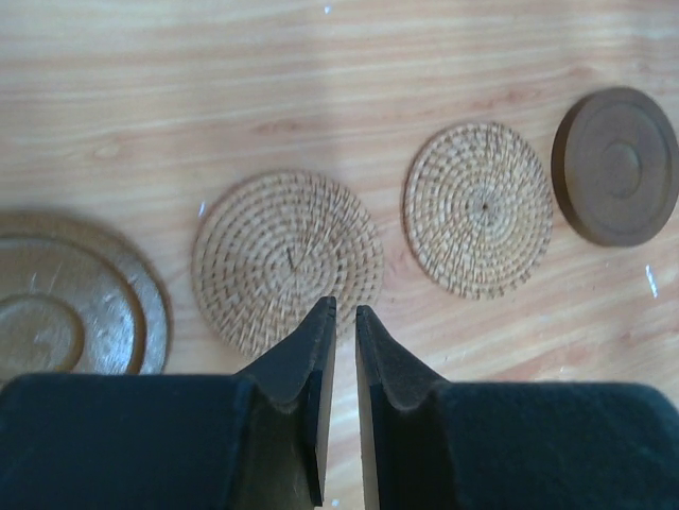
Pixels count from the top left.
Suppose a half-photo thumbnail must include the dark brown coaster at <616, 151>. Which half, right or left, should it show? right
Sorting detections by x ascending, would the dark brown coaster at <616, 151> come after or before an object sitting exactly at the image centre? after
